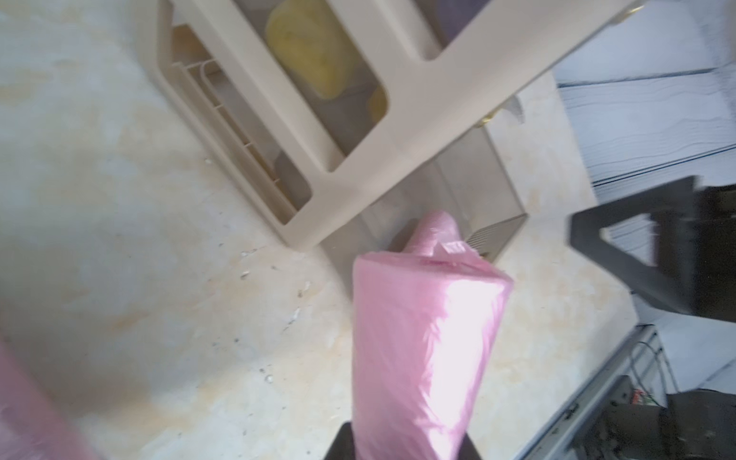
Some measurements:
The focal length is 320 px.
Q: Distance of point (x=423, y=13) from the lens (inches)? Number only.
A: 4.3
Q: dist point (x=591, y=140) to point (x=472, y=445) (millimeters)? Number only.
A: 758
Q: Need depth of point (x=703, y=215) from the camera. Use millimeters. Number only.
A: 146
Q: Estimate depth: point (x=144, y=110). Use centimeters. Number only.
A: 21.2
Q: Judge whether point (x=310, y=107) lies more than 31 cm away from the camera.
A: No.
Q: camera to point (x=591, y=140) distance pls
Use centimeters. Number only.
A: 64.7
